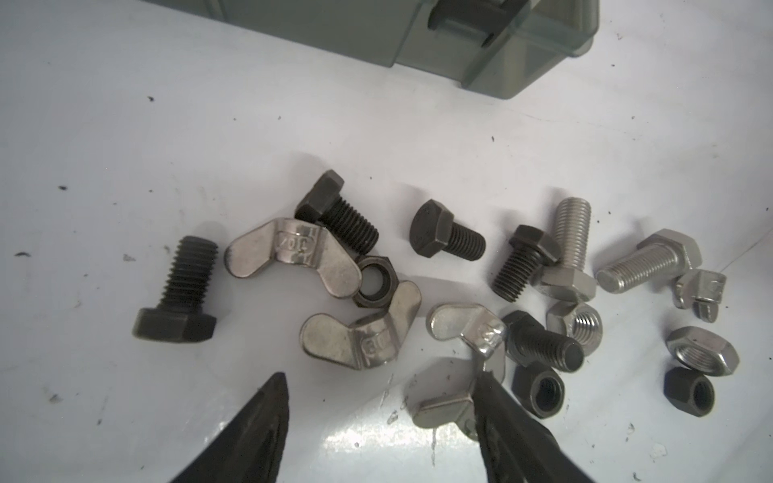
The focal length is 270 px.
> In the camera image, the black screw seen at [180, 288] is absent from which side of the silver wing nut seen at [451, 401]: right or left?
right
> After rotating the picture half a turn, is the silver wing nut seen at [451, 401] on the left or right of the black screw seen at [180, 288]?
left
